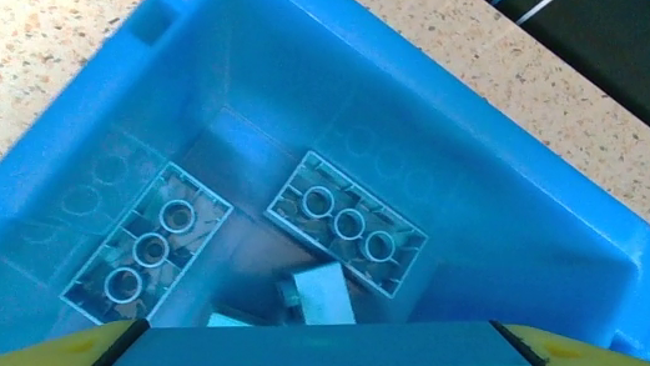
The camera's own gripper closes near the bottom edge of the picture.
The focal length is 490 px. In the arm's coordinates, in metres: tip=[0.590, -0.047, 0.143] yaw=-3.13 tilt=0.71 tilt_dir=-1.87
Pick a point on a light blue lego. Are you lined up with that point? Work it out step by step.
Light blue lego: pixel (315, 356)
Going straight down, the gripper lands at: (318, 349)
Error right in the picture ≈ -0.005 m
Error up in the picture ≈ 0.002 m
Picture right, in the arm's axes = (cos(yaw), sin(yaw)) = (cos(-3.13), sin(-3.13)) = (-1.000, -0.012)
Picture up, in the arm's axes = (-sin(yaw), cos(yaw)) = (0.012, -1.000)
Move = error right · picture right + error up · picture up = -0.005 · (-1.000, -0.012) + 0.002 · (0.012, -1.000) = (0.005, -0.002) m
New position = tip + move = (0.590, -0.047) + (0.005, -0.002) = (0.595, -0.049) m
Distance to move = √(0.005² + (-0.002)²) = 0.005 m
Lined up (within 0.02 m)? 0.005 < 0.02, so yes
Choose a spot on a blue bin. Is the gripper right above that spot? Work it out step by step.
Blue bin: pixel (412, 84)
Going straight down, the gripper lands at: (318, 349)
Error right in the picture ≈ 0.028 m
Error up in the picture ≈ 0.062 m
Picture right, in the arm's axes = (cos(yaw), sin(yaw)) = (cos(-3.13), sin(-3.13)) = (-1.000, -0.012)
Picture up, in the arm's axes = (-sin(yaw), cos(yaw)) = (0.012, -1.000)
Move = error right · picture right + error up · picture up = 0.028 · (-1.000, -0.012) + 0.062 · (0.012, -1.000) = (-0.027, -0.062) m
New position = tip + move = (0.590, -0.047) + (-0.027, -0.062) = (0.563, -0.109) m
Distance to move = √((-0.027)² + (-0.062)²) = 0.068 m
Lined up (within 0.02 m)? 0.068 ≥ 0.02, so no
